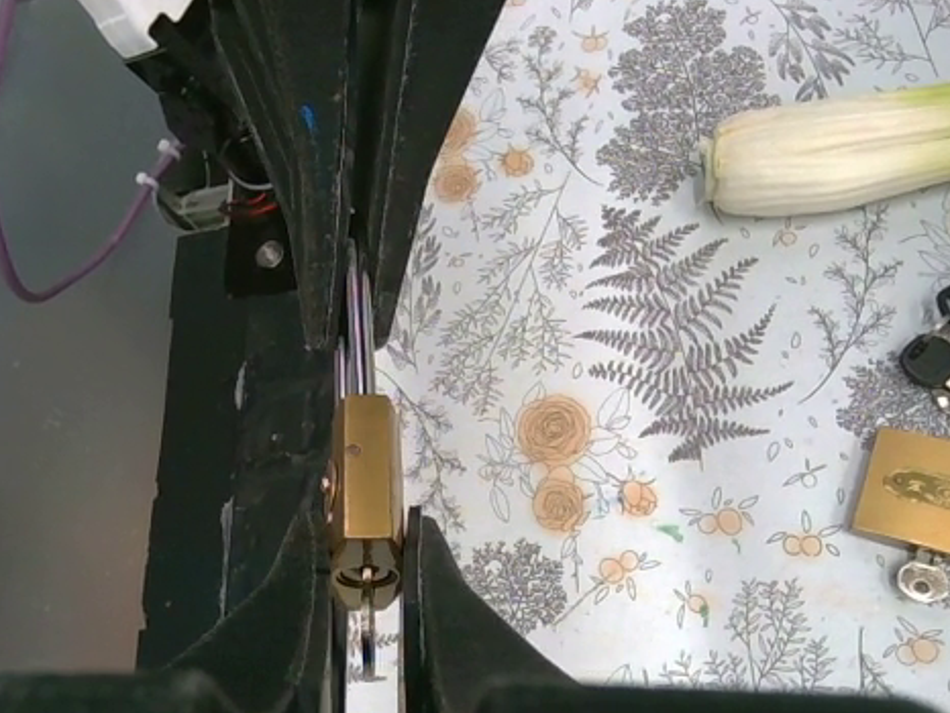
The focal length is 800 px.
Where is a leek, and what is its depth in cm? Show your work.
Position in the image: (834, 155)
Edges: (862, 97), (878, 198)
Apparent size = √((878 - 862)² + (198 - 97)²) = 102 px
Actual size ≈ 5.0 cm
Depth = focal length · actual size / apparent size = 800 · 5.0 / 102 = 39.2 cm
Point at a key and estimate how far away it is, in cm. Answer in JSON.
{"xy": [930, 361], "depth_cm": 36.7}
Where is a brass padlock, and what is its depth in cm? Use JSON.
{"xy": [938, 494], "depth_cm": 34.5}
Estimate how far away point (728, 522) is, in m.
0.386
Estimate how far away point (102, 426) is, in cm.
53.3
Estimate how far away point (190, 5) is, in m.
0.405
